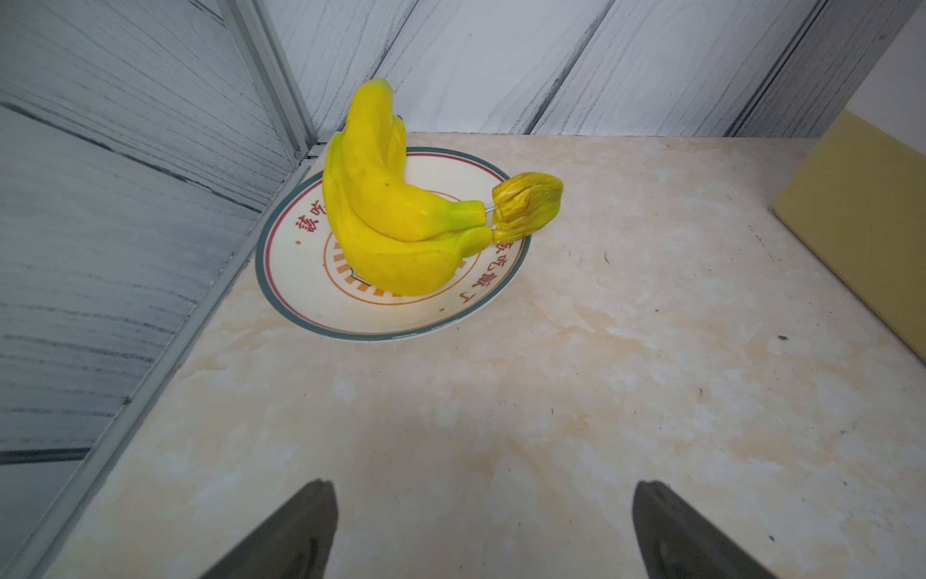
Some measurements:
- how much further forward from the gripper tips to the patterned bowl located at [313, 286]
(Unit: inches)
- 5.5 in
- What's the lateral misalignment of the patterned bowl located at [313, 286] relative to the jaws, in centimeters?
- 10.8 cm left
